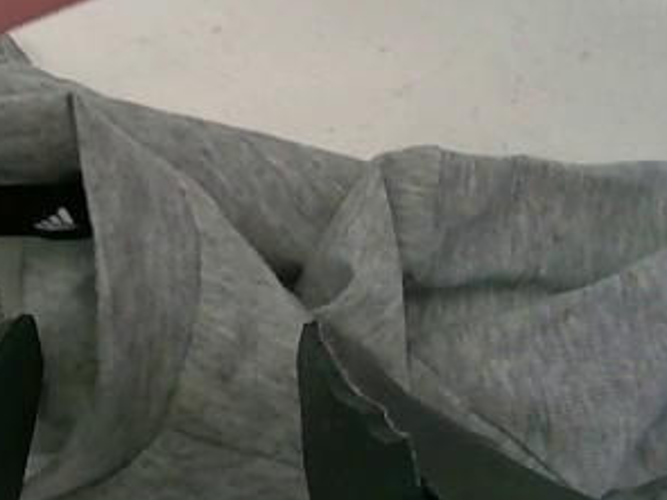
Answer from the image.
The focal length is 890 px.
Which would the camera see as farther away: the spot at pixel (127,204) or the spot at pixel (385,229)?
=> The spot at pixel (385,229).
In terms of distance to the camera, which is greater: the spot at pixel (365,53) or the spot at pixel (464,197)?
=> The spot at pixel (365,53).
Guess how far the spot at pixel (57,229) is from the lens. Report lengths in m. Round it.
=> Roughly 0.14 m.
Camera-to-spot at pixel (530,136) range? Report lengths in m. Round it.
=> Roughly 0.28 m.
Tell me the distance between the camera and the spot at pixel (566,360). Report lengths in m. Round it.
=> Roughly 0.21 m.
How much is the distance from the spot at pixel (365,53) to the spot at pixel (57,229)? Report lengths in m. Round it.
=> Roughly 0.19 m.
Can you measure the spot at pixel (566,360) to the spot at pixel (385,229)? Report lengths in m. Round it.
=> Roughly 0.05 m.
